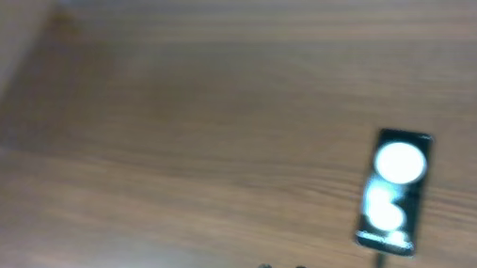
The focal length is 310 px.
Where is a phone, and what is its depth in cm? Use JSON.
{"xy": [397, 175], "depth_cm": 40.1}
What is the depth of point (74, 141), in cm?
58.6
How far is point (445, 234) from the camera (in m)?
0.363
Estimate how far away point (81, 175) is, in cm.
54.9
